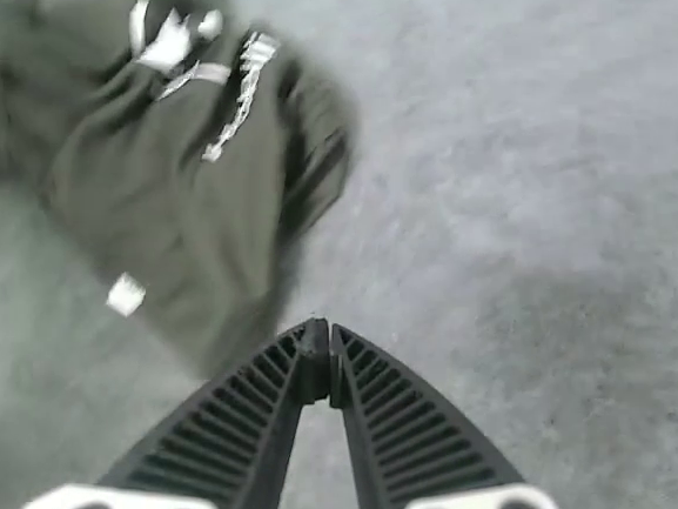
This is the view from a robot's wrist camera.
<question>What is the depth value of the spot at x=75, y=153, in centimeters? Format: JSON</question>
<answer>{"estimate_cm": 29.1}</answer>
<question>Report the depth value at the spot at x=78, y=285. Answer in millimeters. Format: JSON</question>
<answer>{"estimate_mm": 282}</answer>
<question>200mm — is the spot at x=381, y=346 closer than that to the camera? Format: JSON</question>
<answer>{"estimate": false}</answer>
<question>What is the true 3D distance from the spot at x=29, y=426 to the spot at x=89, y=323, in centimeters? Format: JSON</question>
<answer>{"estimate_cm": 5.5}</answer>
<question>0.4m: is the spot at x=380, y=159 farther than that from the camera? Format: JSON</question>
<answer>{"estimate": false}</answer>
